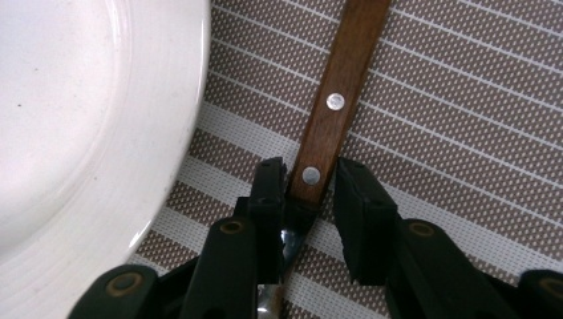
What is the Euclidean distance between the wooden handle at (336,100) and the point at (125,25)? 0.084 meters.
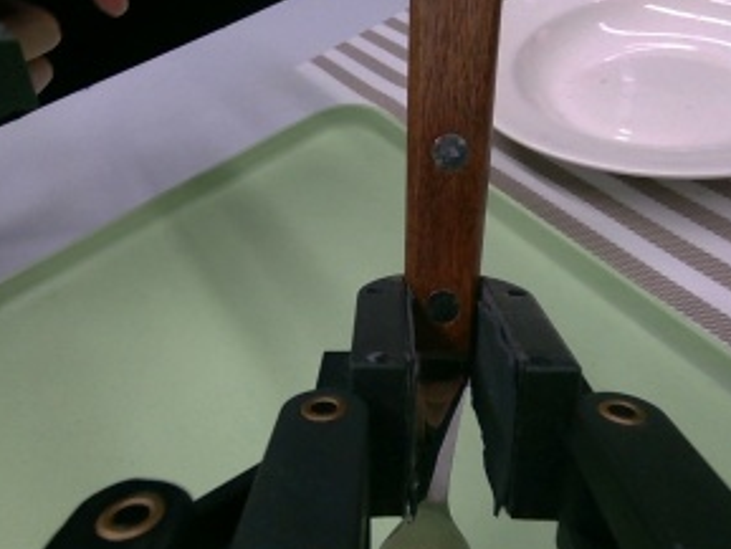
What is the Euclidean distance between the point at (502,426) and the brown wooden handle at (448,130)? 0.042 meters.
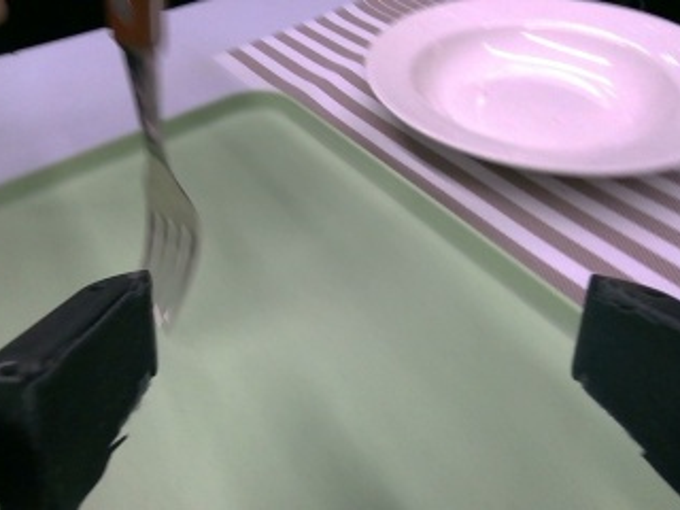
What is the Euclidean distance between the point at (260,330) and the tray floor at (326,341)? 0.029 meters.
